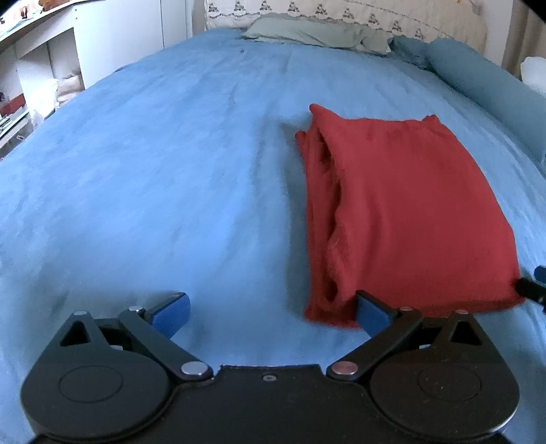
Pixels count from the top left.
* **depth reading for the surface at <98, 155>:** 0.243 meters
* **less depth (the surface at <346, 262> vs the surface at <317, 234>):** the surface at <346, 262>
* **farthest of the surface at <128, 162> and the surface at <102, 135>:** the surface at <102, 135>
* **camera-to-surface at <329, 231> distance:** 0.165 meters
